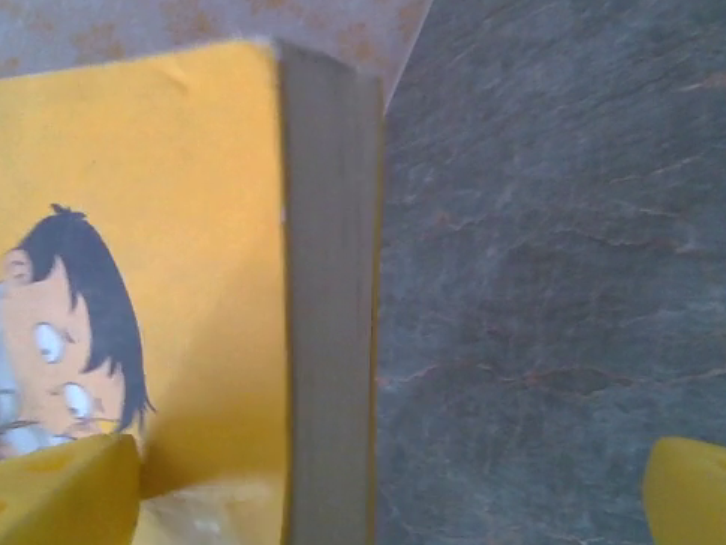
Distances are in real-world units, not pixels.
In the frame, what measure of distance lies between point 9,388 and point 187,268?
62 millimetres

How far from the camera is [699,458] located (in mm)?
80

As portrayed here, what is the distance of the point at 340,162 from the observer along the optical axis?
0.265 feet

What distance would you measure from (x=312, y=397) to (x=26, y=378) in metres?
0.07

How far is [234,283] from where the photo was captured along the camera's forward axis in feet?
0.27

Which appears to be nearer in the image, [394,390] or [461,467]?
[461,467]

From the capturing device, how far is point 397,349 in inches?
19.53

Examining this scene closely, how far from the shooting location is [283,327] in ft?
0.26

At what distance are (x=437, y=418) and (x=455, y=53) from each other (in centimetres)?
35.4

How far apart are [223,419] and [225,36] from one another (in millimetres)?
638

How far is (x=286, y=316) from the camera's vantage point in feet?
0.26

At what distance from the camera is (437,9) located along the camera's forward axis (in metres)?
0.63

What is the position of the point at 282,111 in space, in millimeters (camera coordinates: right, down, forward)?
(-10, -20, 72)

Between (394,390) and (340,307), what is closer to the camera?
(340,307)

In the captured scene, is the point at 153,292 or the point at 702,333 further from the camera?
the point at 702,333

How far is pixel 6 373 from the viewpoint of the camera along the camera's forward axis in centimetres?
12.1

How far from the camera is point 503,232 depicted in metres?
0.43

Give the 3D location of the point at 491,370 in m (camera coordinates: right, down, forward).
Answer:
(0.088, 0.067, 0.399)

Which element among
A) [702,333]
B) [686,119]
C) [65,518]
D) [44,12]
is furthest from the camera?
[44,12]

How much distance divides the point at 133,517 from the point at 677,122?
0.35m

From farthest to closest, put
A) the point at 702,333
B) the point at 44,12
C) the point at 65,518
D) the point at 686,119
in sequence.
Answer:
the point at 44,12 > the point at 686,119 > the point at 702,333 > the point at 65,518

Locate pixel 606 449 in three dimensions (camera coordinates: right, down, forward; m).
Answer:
(0.132, 0.096, 0.312)
